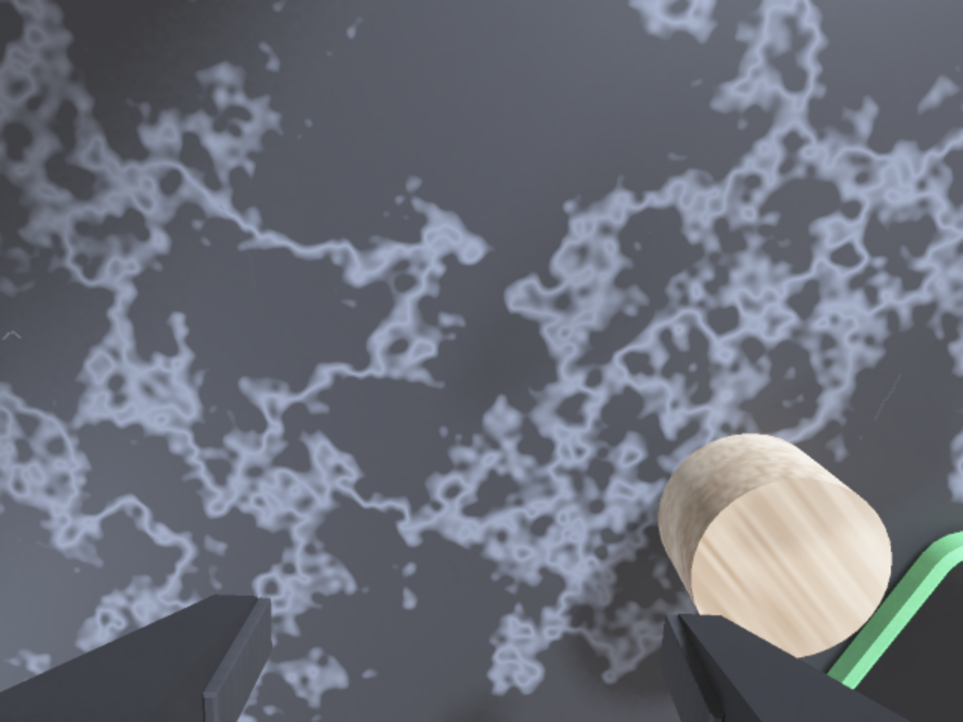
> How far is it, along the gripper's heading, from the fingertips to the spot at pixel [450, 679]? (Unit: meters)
Roughly 0.042 meters.
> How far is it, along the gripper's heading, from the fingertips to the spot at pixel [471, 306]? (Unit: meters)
Roughly 0.039 meters.
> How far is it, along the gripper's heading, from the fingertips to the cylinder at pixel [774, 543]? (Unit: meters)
Roughly 0.016 meters.
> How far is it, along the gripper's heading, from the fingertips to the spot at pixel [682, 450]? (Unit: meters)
Roughly 0.041 meters.
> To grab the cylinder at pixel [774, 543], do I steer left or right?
That's right.
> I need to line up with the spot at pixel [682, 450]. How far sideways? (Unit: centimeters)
From here, 4.7 centimeters right.
